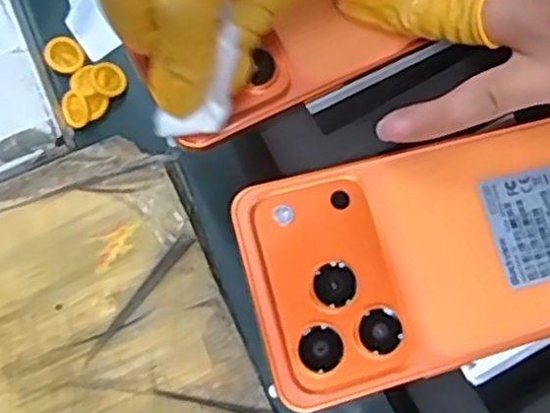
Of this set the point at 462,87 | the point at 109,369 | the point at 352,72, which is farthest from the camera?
the point at 109,369

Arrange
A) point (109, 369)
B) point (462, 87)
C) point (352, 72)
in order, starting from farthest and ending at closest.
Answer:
point (109, 369) > point (352, 72) > point (462, 87)

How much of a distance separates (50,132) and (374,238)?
0.729ft

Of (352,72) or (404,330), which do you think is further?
(352,72)

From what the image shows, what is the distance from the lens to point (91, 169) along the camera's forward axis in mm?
383

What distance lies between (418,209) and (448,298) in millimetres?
32

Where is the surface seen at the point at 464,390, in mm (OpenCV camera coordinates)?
(68, 65, 243)

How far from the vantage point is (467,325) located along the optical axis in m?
0.226

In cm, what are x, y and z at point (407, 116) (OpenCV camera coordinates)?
(4.5, -3.0, 22.6)

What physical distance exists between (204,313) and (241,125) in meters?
0.148

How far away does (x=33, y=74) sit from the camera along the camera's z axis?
0.391 meters

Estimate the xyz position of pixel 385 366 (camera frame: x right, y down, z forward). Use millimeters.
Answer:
(36, 51, 222)

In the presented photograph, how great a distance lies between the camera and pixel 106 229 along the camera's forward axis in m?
0.377

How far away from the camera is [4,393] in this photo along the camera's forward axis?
0.373m

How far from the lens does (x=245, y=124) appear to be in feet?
0.808

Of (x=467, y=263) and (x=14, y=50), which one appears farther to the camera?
(x=14, y=50)

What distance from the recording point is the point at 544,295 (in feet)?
0.762

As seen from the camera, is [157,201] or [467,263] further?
[157,201]

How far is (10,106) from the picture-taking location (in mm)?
389

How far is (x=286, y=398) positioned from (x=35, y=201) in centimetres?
22.1

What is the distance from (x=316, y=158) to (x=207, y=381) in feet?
0.524

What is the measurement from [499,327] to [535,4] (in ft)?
0.355

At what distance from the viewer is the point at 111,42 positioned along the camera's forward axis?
0.413 metres
